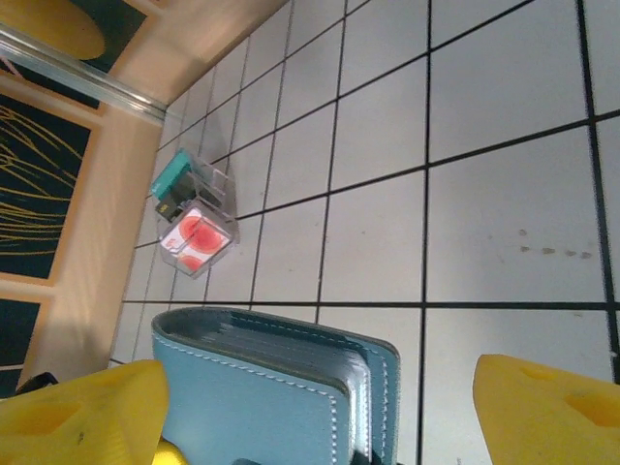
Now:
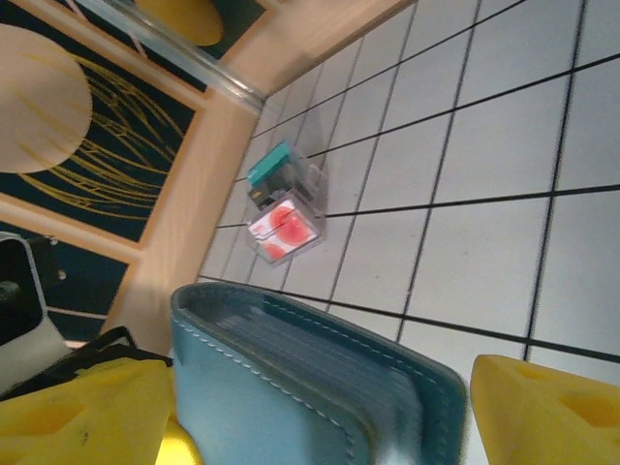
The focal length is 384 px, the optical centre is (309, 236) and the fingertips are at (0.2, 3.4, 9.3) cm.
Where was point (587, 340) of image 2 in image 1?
[471, 294]
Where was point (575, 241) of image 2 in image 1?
[450, 207]
